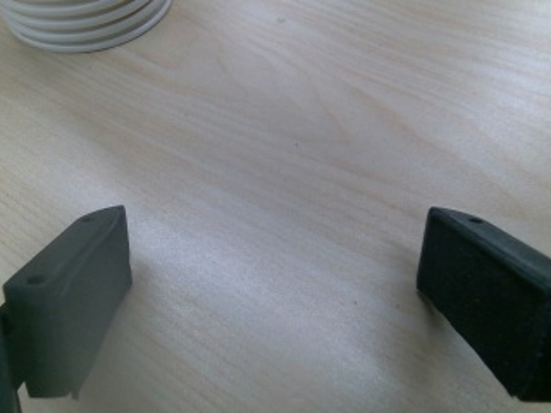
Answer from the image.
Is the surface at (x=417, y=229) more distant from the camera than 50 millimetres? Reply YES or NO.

YES

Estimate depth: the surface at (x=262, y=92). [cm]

13.7 centimetres

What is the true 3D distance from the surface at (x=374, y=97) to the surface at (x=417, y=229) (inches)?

2.1 inches

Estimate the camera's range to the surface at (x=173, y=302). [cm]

9.8 centimetres

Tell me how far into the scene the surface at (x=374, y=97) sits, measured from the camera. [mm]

139 millimetres

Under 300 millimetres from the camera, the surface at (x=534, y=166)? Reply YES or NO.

YES

